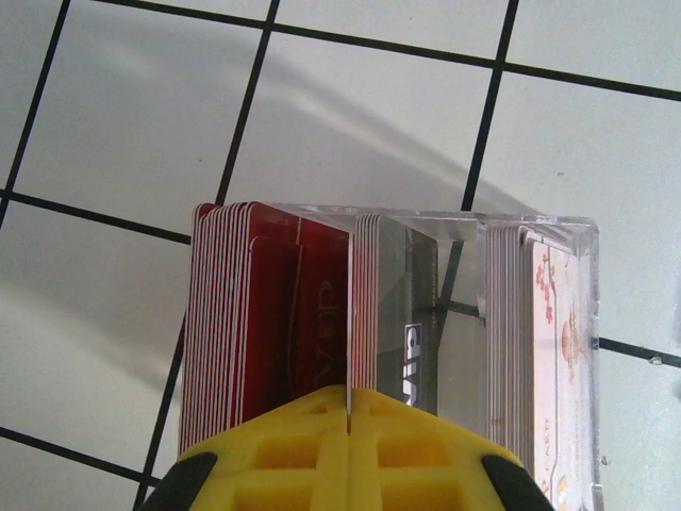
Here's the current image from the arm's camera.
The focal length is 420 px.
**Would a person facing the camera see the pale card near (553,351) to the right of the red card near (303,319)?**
No

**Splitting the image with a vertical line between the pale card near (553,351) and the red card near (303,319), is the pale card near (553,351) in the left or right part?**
Right

